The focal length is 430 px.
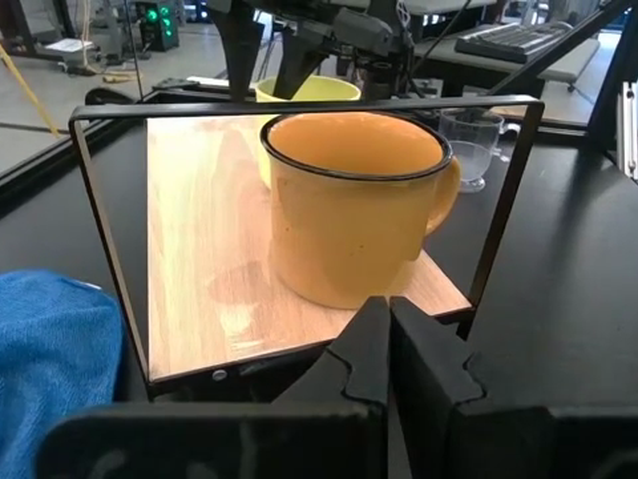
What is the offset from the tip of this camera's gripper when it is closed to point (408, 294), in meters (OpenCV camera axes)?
(0.042, 0.016, 0.173)

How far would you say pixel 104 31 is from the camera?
439.2 centimetres

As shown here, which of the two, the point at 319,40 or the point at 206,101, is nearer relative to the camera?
the point at 319,40

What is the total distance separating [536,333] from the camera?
1.053 feet

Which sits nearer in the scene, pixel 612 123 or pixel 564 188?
pixel 564 188

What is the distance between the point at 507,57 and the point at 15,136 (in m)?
3.22

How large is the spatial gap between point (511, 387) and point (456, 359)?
0.035ft

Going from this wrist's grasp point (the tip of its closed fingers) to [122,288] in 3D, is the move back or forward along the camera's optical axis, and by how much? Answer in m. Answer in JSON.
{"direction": "forward", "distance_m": 0.081}

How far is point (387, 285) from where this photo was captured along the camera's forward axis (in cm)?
26.6

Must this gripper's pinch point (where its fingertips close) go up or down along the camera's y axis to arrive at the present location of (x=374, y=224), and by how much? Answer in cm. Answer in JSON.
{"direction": "up", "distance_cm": 2.8}

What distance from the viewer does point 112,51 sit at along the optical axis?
4.33 meters

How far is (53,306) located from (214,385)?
0.15 m

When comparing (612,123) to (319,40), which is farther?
(612,123)

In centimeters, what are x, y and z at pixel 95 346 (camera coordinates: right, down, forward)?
(-14.5, 7.0, 28.8)

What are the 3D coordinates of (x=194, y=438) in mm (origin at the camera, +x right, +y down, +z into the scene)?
(-10, 16, 36)

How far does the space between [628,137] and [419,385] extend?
0.71 m

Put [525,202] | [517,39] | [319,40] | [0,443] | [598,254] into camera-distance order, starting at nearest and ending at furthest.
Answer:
[0,443], [319,40], [598,254], [525,202], [517,39]

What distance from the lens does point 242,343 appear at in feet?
0.80

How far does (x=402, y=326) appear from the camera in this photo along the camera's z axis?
85mm

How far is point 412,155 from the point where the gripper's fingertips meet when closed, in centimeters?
16.7

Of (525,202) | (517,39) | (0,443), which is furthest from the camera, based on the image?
(517,39)

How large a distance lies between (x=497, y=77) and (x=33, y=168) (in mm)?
849

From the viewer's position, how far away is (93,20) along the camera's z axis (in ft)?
14.29

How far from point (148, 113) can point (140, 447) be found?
141mm

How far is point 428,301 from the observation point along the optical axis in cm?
27.7

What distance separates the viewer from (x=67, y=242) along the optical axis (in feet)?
1.33

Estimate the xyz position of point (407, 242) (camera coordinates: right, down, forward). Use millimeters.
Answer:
(53, 2, 256)
